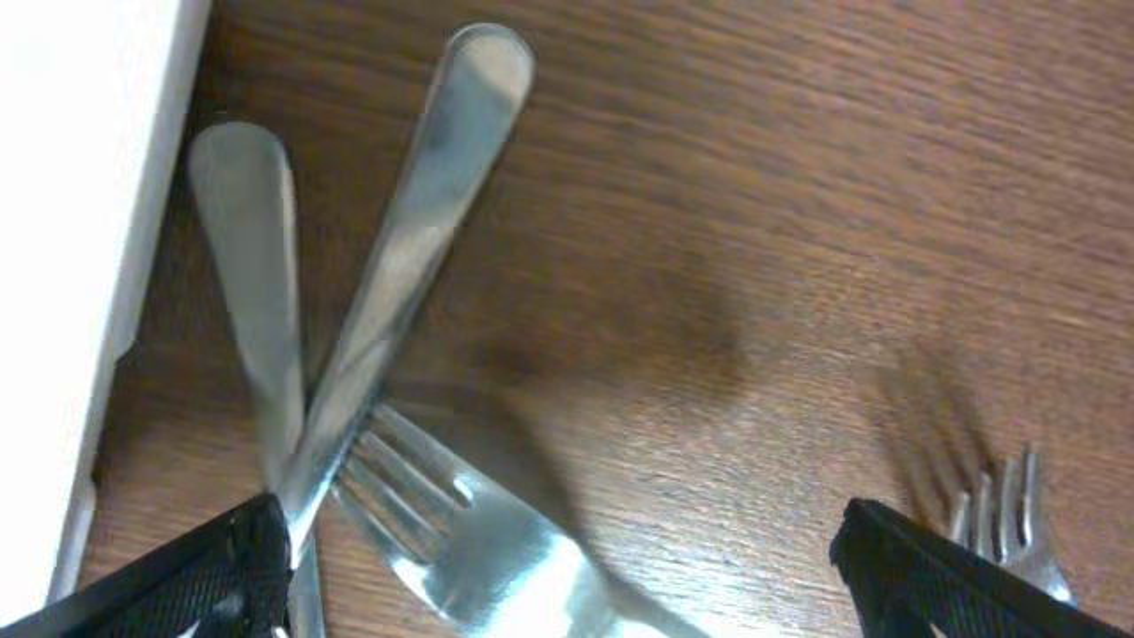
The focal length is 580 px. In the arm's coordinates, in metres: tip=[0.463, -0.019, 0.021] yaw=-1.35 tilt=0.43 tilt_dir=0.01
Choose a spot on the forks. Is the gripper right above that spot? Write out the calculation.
Forks: at (472, 550)
Where the gripper would land: (549, 480)
Gap right in the image ≈ -0.017 m
Gap up in the image ≈ -0.015 m
Image right, in the arm's axes = (cos(yaw), sin(yaw)) = (cos(-1.35), sin(-1.35)) = (0.219, -0.976)
Image up, in the arm's axes = (-sin(yaw), cos(yaw)) = (0.976, 0.219)
Move = gap right × image right + gap up × image up = -0.017 × (0.219, -0.976) + (-0.015) × (0.976, 0.219) = (-0.018, 0.013) m
Goal = tip + move = (0.463, -0.019) + (-0.018, 0.013) = (0.445, -0.006) m
Distance to move = √((-0.018)² + 0.013²) = 0.022 m
Lined up (within 0.02 m)? 0.022 ≥ 0.02, so no
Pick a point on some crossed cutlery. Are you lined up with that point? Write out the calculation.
Crossed cutlery: at (298, 435)
Where the gripper would land: (549, 480)
Gap right in the image ≈ -0.052 m
Gap up in the image ≈ 0.011 m
Image right, in the arm's axes = (cos(yaw), sin(yaw)) = (cos(-1.35), sin(-1.35)) = (0.219, -0.976)
Image up, in the arm's axes = (-sin(yaw), cos(yaw)) = (0.976, 0.219)
Move = gap right × image right + gap up × image up = -0.052 × (0.219, -0.976) + 0.011 × (0.976, 0.219) = (-0.001, 0.053) m
Goal = tip + move = (0.463, -0.019) + (-0.001, 0.053) = (0.462, 0.034) m
Distance to move = √((-0.001)² + 0.053²) = 0.053 m
Lined up (within 0.02 m)? 0.053 ≥ 0.02, so no
